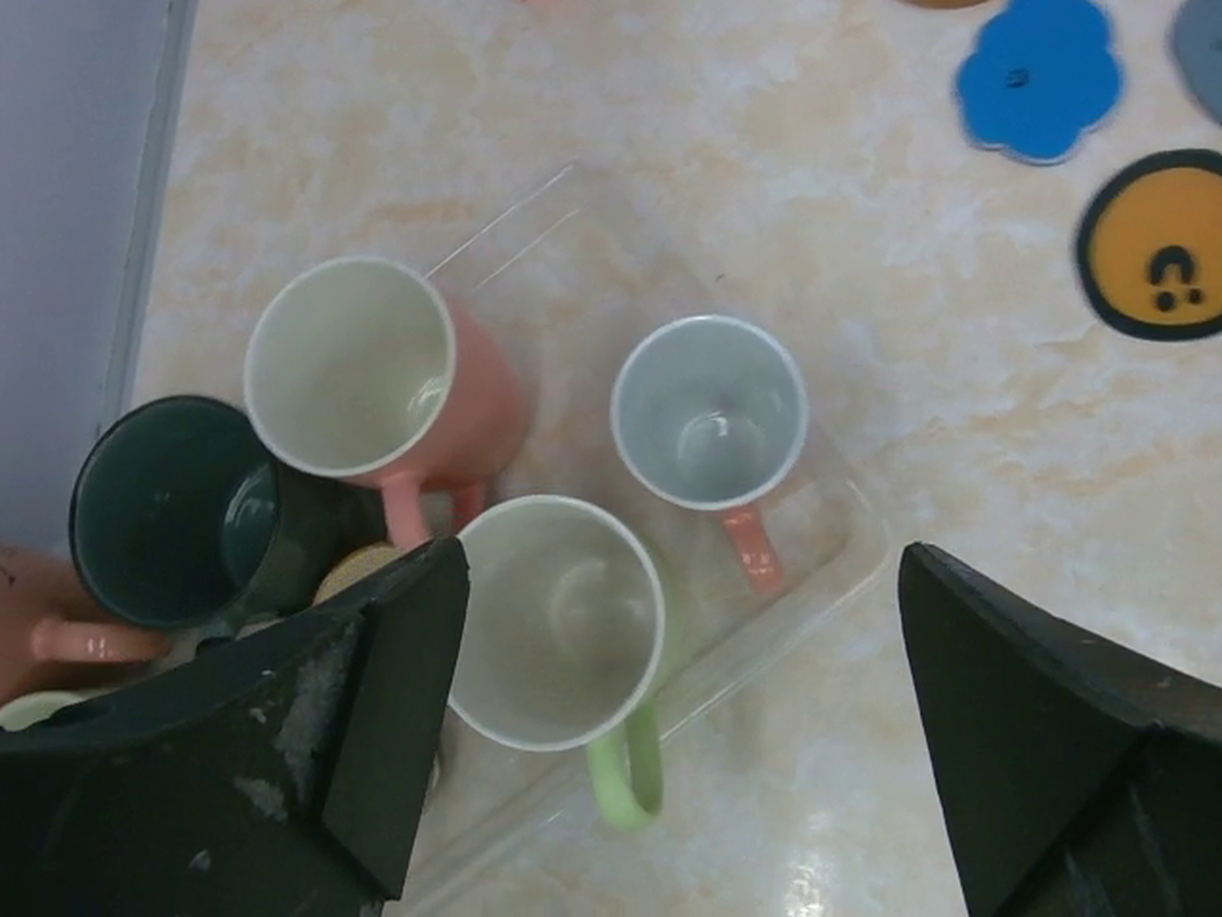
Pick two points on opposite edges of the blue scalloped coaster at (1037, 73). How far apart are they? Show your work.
True size ≈ 7.4 cm
Opposite edges: (955, 82), (1121, 82)
Apparent size = 1121 - 955 = 166 px
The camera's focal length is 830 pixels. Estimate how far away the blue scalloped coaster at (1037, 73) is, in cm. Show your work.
Distance from the camera = focal length * true size / apparent size = 830 * 7.4 / 166 = 37.0 cm
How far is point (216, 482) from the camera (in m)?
0.371
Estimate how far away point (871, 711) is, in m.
0.342
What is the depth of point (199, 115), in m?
0.446
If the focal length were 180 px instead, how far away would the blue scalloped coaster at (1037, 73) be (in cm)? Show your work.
Distance from the camera = focal length * true size / apparent size = 180 * 7.4 / 166 = 8.0 cm
